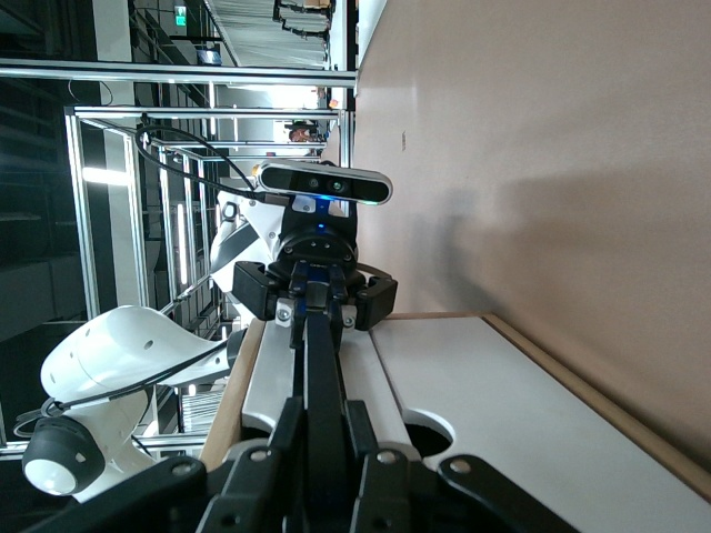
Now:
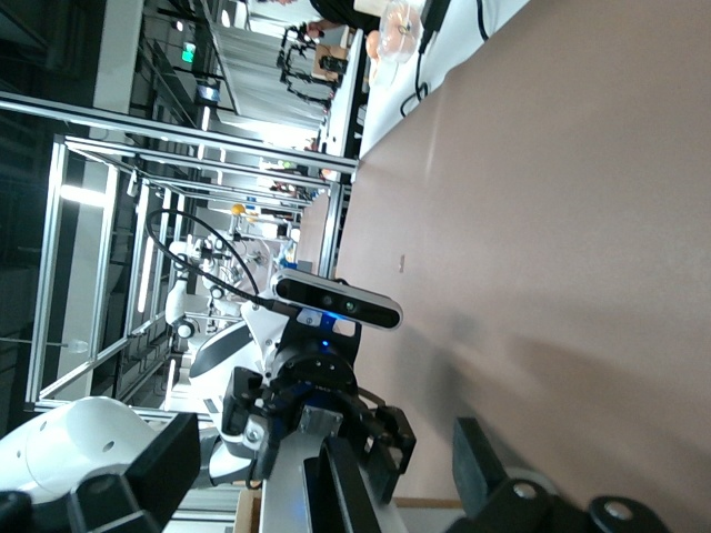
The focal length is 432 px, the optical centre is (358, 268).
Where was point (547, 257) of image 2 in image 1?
[523, 38]
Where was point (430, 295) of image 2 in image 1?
[430, 155]
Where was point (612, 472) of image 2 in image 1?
[595, 204]
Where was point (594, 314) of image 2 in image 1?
[568, 62]
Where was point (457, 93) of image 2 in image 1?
out of view
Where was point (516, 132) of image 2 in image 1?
out of view
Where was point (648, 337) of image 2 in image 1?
[617, 47]
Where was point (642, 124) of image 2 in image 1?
out of view
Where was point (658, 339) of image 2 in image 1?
[626, 42]
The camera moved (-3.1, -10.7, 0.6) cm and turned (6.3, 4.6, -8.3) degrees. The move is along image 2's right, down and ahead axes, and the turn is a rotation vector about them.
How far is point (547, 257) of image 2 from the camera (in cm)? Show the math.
Match in image 1: (523, 38)
Lens distortion: small
Without the rotation = (523, 38) rotated by (-6.3, -4.6, 8.3) degrees = (503, 123)
Disparity in y = 123 - 257 = -134 px
Pixels from centre = 123 - 268 = -145 px
Depth = (focal length * move down - pixels from centre * move ahead) / disparity = (432 * (-10.7) - (-145) * 0.6) / (-134) = (-4622.4 - (-87)) / (-134) = -4535.4 / (-134) = 33.8 cm
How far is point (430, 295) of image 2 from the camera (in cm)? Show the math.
Match in image 1: (430, 155)
Lens distortion: small
Without the rotation = (430, 155) rotated by (-6.3, -4.6, 8.3) degrees = (405, 214)
Disparity in y = 214 - 295 = -81 px
Pixels from centre = 214 - 268 = -54 px
Depth = (focal length * move down - pixels from centre * move ahead) / disparity = (432 * (-10.7) - (-54) * 0.6) / (-81) = (-4622.4 - (-32.4)) / (-81) = -4590 / (-81) = 56.7 cm
